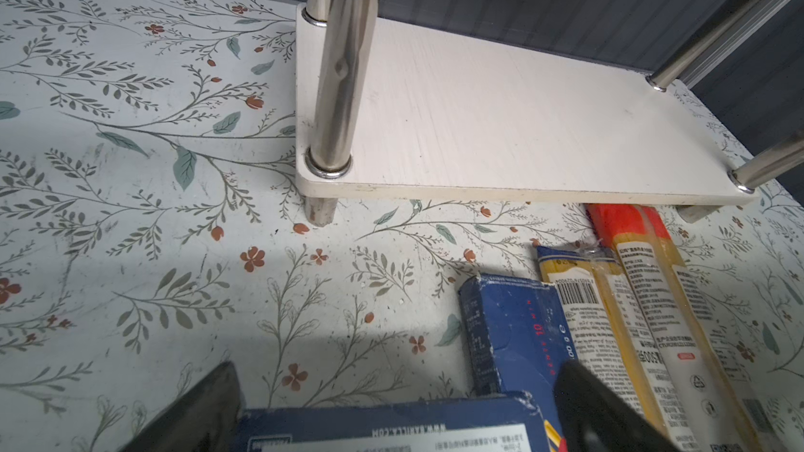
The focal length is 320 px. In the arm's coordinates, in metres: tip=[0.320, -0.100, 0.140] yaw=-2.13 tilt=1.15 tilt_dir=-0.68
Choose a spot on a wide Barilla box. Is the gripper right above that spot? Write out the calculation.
Wide Barilla box: at (478, 440)
Going straight down, the gripper lands at: (361, 406)
Error right in the picture ≈ 0.053 m
Error up in the picture ≈ -0.011 m
Picture right, in the arm's axes = (cos(yaw), sin(yaw)) = (cos(-2.13), sin(-2.13)) = (-0.531, -0.848)
Picture up, in the arm's axes = (-sin(yaw), cos(yaw)) = (0.848, -0.531)
Move = error right * picture right + error up * picture up = 0.053 * (-0.531, -0.848) + (-0.011) * (0.848, -0.531) = (-0.037, -0.039) m
Target = tip + move = (0.320, -0.100) + (-0.037, -0.039) = (0.283, -0.139) m
Distance to move = sqrt((-0.037)^2 + (-0.039)^2) = 0.054 m
Lined up (within 0.02 m)? 0.054 >= 0.02, so no
